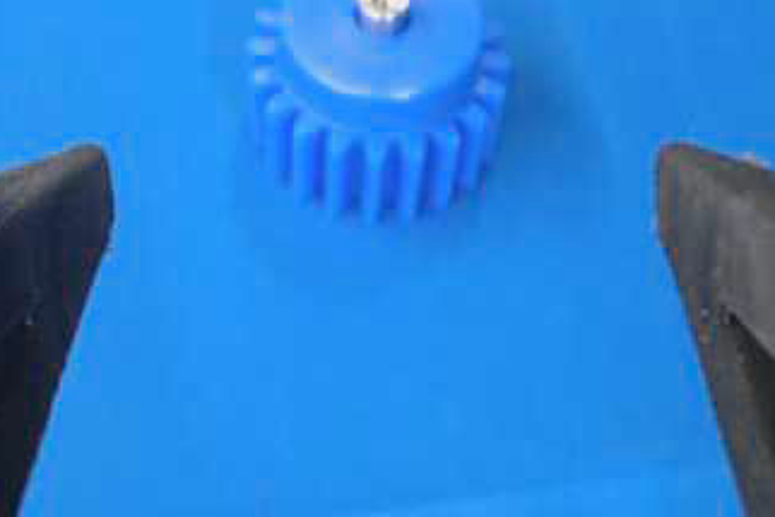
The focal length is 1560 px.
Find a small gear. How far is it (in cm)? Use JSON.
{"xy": [379, 68], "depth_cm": 36.1}
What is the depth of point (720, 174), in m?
0.144
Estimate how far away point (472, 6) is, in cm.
37.5
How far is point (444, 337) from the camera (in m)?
0.370
